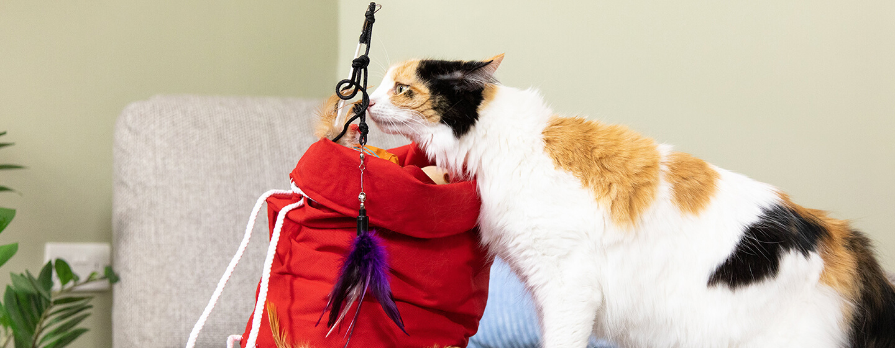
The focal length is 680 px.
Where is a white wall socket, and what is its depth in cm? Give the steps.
Position in the image: (81, 261)
Endpoints: (44, 250), (105, 268)
Apparent size = √((105 − 44)² + (268 − 250)²) = 64 px
Actual size ≈ 12.2 cm
Depth = focal length × actual size / apparent size = 680 × 12.2 / 64 = 129.6 cm
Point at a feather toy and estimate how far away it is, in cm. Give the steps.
Position in the image: (362, 283)
Endpoints: (345, 345), (365, 217)
Apparent size = √((365 − 345)² + (345 − 217)²) = 130 px
Actual size ≈ 10.6 cm
Depth = focal length × actual size / apparent size = 680 × 10.6 / 130 = 55.4 cm
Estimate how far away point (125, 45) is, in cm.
137.1
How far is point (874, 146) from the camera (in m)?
0.807
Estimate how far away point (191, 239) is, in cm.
107.5
